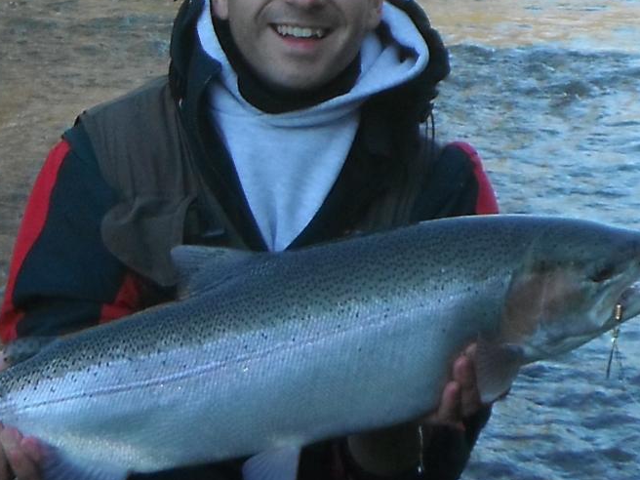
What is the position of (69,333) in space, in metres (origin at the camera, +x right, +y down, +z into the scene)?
(-0.49, 0.18, 2.82)

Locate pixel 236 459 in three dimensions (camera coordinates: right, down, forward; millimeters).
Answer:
(-165, 433, 2834)

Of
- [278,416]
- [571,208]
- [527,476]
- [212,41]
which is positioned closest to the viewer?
[278,416]

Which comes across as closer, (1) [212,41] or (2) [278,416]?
(2) [278,416]

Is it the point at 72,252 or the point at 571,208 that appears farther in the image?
the point at 571,208

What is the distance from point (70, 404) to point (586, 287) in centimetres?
97

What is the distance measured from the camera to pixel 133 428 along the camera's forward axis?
2.63 m

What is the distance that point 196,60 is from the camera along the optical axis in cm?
300

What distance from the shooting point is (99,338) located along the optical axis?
8.67ft

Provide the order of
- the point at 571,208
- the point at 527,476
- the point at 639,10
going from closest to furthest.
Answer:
the point at 527,476 < the point at 571,208 < the point at 639,10

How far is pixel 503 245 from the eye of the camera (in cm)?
265

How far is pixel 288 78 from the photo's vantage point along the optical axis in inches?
118

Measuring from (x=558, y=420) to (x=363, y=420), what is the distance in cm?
202

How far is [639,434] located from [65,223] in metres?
2.19

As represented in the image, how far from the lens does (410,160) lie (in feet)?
10.1

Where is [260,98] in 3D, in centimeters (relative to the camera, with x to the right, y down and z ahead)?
(-13, -30, 303)

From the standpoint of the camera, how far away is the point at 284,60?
2983 mm

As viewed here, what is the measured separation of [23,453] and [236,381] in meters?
0.41

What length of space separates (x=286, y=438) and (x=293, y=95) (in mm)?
788

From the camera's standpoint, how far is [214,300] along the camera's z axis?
8.67 feet

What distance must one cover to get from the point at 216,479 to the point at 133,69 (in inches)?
264

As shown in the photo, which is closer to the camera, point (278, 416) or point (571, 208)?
point (278, 416)

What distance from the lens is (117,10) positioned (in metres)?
11.3
